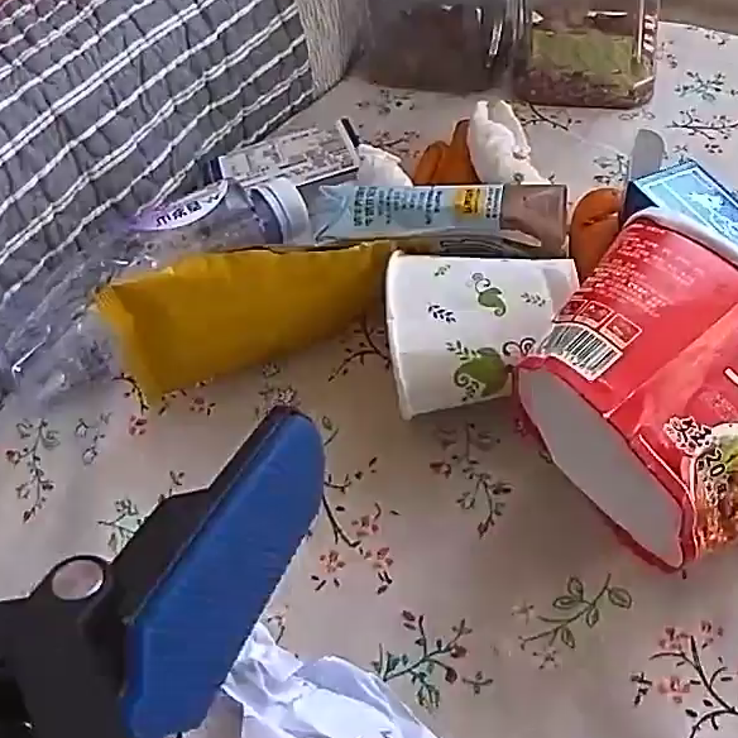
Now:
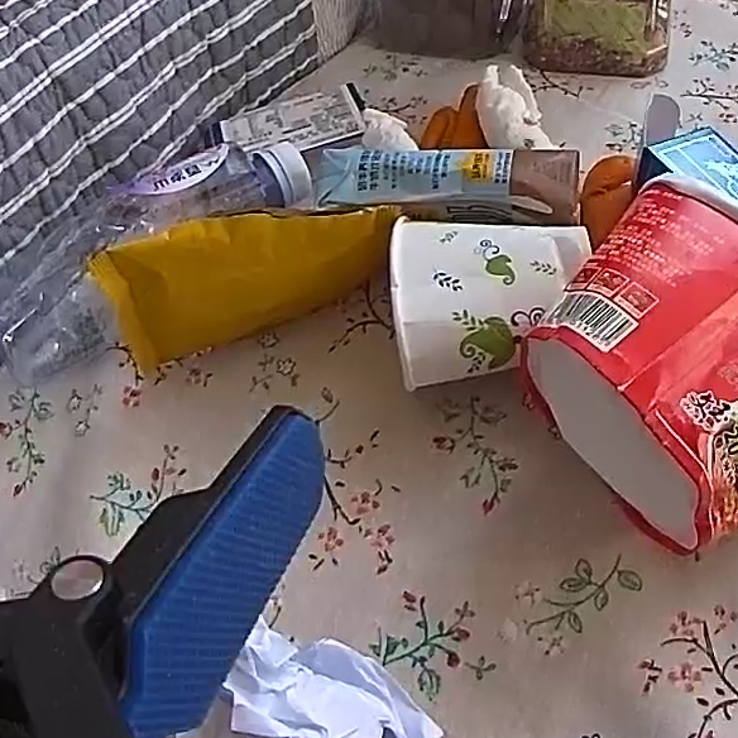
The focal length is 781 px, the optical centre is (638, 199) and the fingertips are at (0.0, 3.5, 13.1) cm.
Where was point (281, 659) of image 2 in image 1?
[288, 674]
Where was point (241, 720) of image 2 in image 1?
[250, 730]
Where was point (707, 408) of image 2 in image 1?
[689, 433]
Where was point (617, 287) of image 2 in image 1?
[602, 319]
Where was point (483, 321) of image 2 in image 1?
[476, 351]
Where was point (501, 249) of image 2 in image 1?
[491, 282]
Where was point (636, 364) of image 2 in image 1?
[621, 391]
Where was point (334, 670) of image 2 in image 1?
[337, 684]
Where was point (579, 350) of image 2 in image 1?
[567, 379]
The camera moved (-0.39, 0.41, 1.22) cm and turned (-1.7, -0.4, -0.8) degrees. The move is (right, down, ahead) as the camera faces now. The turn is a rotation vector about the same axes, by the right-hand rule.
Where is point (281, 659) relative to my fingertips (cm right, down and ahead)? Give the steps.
Match in image 1: (288, 674)
Lens distortion: too large to triangulate
Depth ≈ 17.7 cm
Right of the camera ≈ -10.1 cm
Down from the camera ≈ 13.1 cm
From the fingertips = (right, down, depth) − fingertips = (-10.1, 13.1, 17.7) − (0.0, 3.5, 13.1) = (-10.1, 9.6, 4.6) cm
Between the fingers? no
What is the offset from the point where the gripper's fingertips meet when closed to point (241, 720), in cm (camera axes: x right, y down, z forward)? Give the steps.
Match in image 1: (250, 730)
Lens distortion: too large to triangulate
Depth ≈ 15.1 cm
Right of the camera ≈ -10.4 cm
Down from the camera ≈ 13.7 cm
From the fingertips = (right, down, depth) − fingertips = (-10.4, 13.7, 15.1) − (0.0, 3.5, 13.1) = (-10.4, 10.2, 2.0) cm
Between the fingers? no
